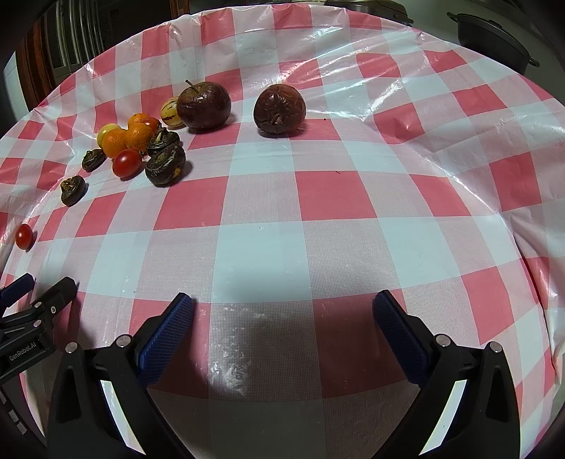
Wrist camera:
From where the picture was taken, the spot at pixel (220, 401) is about 3.2 inches away.
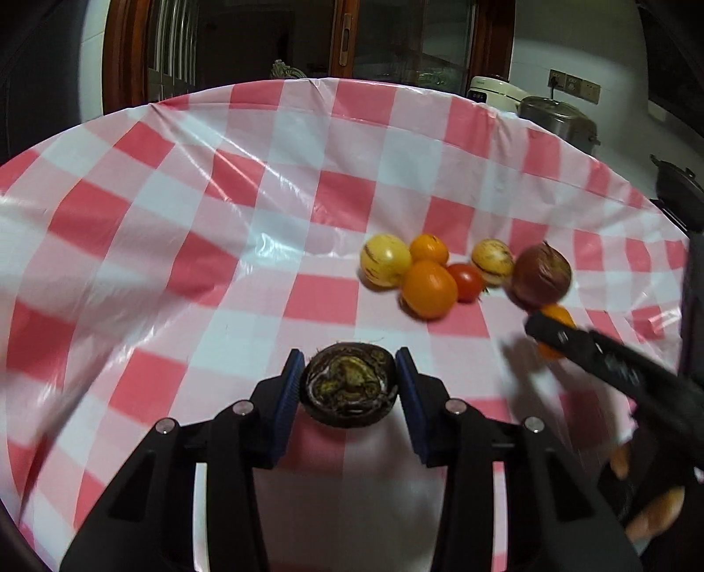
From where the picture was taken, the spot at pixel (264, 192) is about 9.6 inches away.
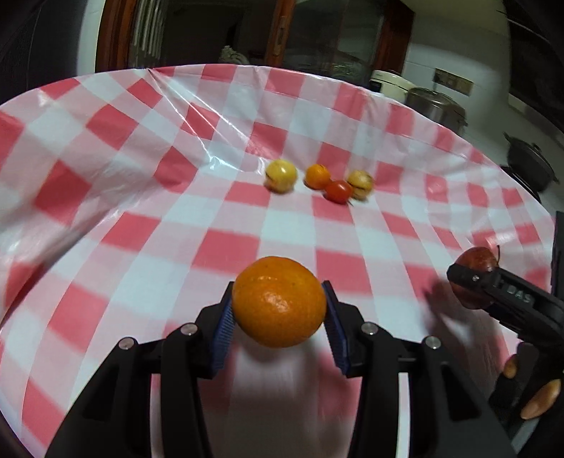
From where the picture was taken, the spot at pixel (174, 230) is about 8.3 inches away.
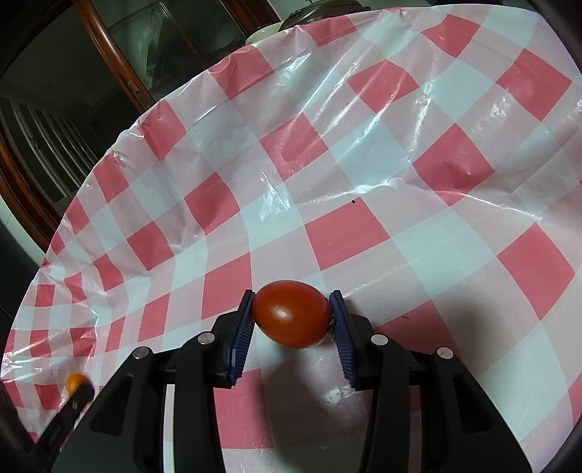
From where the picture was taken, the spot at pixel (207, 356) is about 2.7 inches away.
